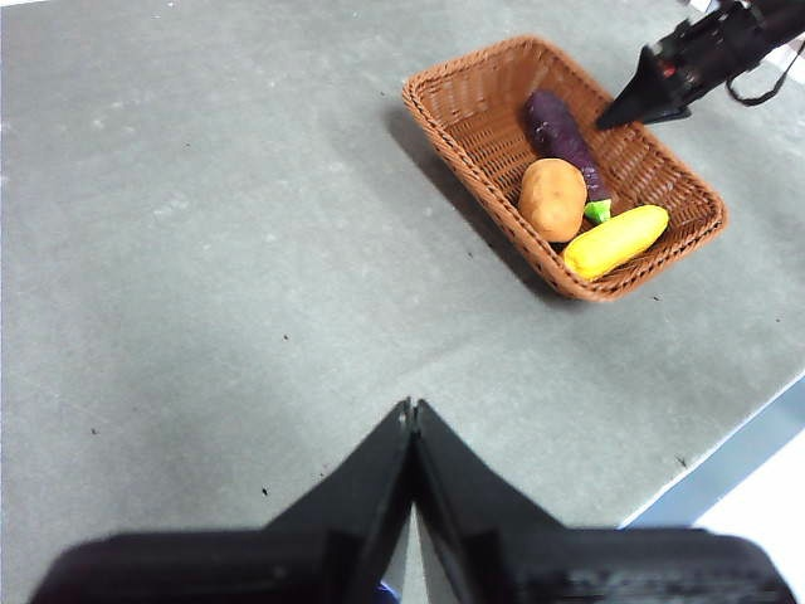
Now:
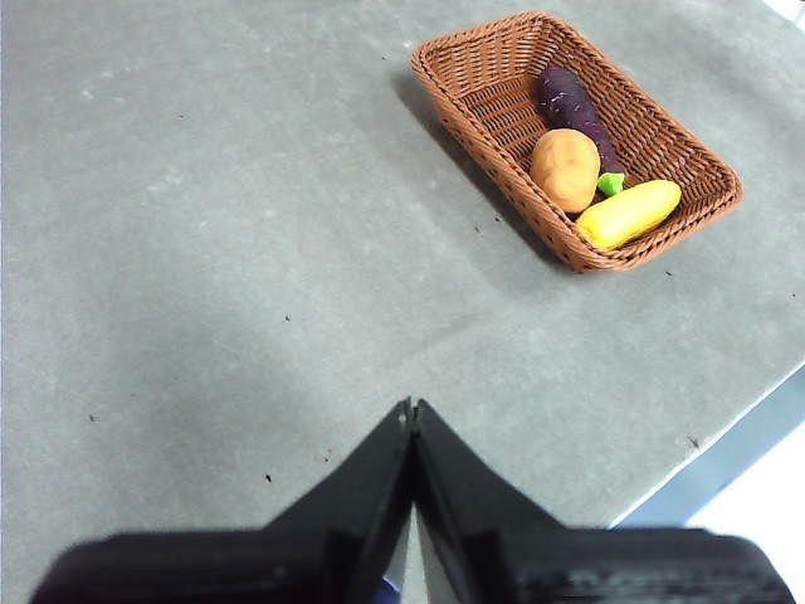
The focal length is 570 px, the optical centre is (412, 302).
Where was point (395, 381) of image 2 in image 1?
[390, 399]
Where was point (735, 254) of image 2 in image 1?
[720, 281]
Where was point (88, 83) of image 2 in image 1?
[99, 113]
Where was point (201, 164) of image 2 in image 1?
[206, 190]
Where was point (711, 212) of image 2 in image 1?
[696, 239]
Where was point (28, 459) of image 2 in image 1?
[30, 471]
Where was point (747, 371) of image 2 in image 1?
[733, 393]
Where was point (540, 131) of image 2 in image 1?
[529, 158]
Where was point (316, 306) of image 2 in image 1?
[314, 326]
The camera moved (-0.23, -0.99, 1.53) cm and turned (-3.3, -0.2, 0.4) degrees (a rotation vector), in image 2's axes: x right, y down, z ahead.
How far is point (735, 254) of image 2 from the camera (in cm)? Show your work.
In image 1: (720, 281)
Lens distortion: small
With the camera's turn undone = (720, 281) rotated by (3.3, 0.2, -0.4) degrees = (724, 246)
Shift in x = 724 - 735 = -11 px
Pixels from centre = 724 - 412 = 312 px
Depth = (focal length * move right - pixels from centre * move ahead) / shift = (570 * (-0.23) - 312 * 1.53) / (-11) = (-131.1 - 477.36) / (-11) = -608.46 / (-11) = 55.3 cm
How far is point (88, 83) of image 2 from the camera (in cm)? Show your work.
In image 1: (99, 113)
Lens distortion: small
With the camera's turn undone = (99, 113) rotated by (3.3, 0.2, -0.4) degrees = (94, 78)
Shift in x = 94 - 88 = 6 px, too small to triangulate
Estimated depth ~ 53.9 cm
